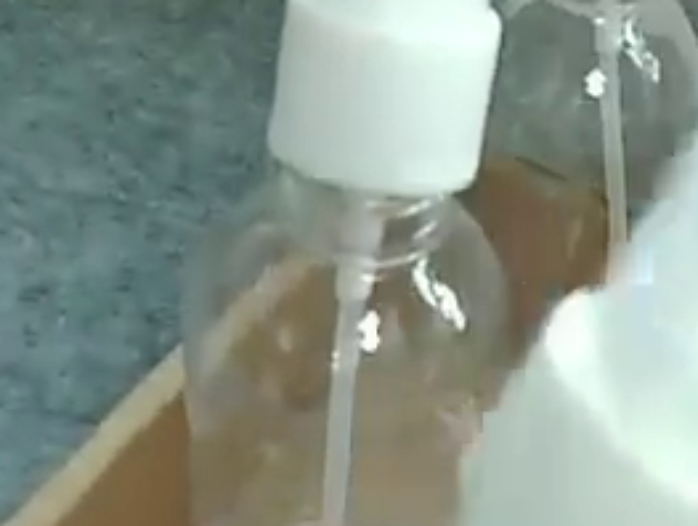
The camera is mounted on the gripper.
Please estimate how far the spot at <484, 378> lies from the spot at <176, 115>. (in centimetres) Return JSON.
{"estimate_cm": 17.6}
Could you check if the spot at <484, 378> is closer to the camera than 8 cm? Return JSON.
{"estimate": false}
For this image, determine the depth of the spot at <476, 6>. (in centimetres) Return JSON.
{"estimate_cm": 12.0}
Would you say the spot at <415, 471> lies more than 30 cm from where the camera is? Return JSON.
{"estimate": false}
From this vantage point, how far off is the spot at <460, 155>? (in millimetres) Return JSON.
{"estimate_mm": 125}
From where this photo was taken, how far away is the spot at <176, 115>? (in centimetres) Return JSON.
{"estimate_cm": 30.3}
